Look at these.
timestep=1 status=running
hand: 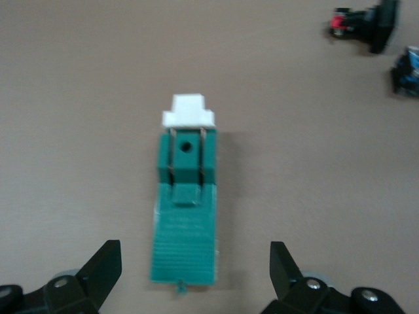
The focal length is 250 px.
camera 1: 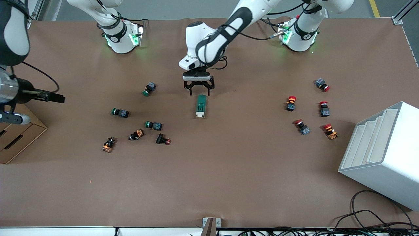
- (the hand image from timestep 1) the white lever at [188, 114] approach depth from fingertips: 0.036 m
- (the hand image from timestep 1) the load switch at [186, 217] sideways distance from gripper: left 0.007 m
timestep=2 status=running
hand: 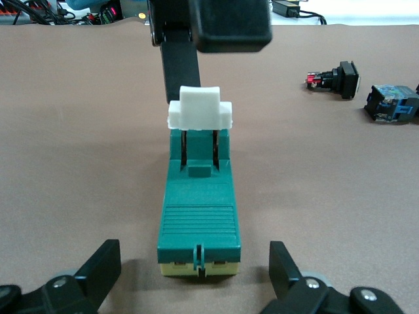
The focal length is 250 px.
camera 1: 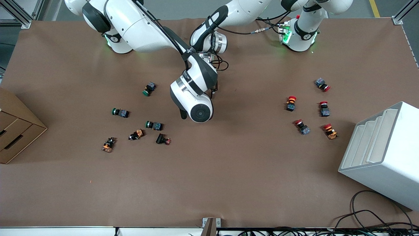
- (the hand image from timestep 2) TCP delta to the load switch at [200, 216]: right 0.004 m; up 0.033 m; back 0.021 m
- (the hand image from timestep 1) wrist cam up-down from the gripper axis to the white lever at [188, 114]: up 0.094 m
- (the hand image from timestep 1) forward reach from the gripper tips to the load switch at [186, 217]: 0.017 m
